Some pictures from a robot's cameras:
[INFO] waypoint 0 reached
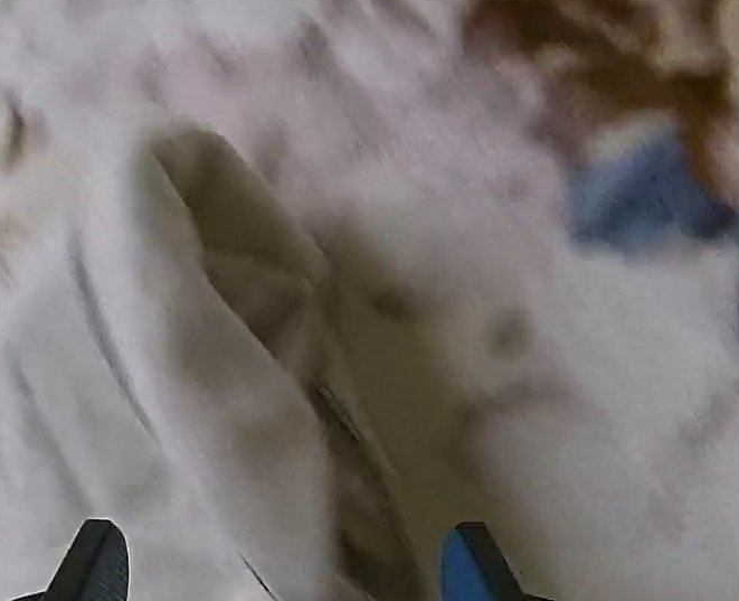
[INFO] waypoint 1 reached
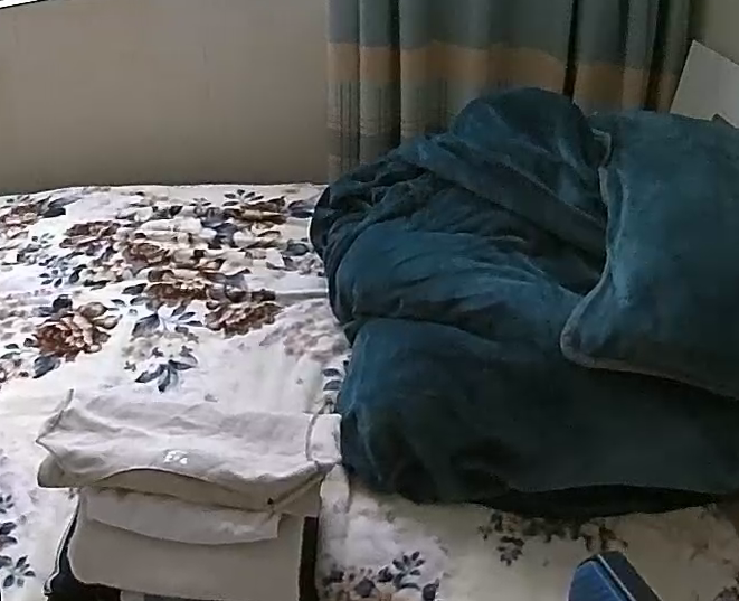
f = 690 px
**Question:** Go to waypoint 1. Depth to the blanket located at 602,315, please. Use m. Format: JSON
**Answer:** {"estimate_m": 0.545}

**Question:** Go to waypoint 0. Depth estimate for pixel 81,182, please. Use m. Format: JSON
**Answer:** {"estimate_m": 0.250}

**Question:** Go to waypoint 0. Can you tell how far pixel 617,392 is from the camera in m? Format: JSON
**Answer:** {"estimate_m": 0.173}

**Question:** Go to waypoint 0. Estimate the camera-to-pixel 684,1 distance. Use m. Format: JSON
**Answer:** {"estimate_m": 0.164}

